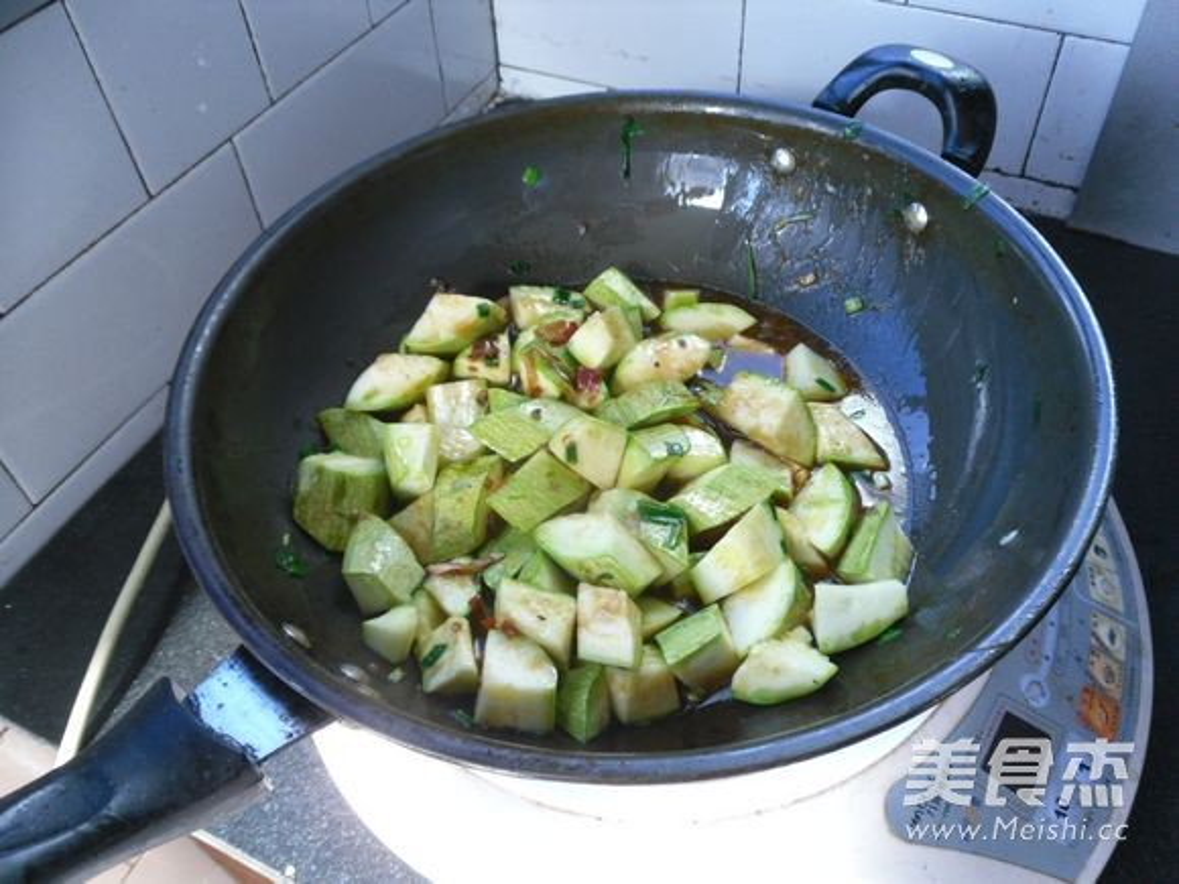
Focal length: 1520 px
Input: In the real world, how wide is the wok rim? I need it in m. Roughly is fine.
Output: 0.29
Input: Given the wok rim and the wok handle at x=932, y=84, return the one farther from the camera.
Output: wok handle
